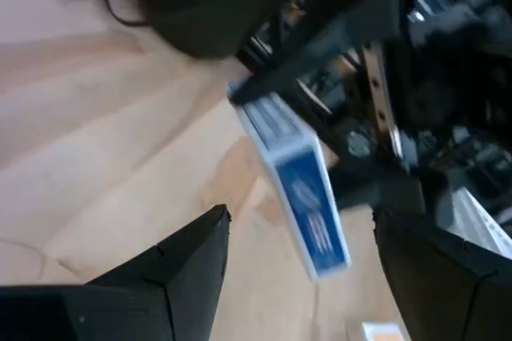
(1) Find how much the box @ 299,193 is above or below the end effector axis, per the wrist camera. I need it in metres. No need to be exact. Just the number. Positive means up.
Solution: 0.01
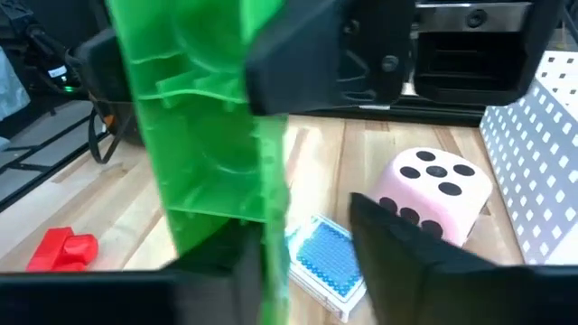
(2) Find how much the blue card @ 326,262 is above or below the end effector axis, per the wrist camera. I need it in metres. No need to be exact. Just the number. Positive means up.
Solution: -0.11
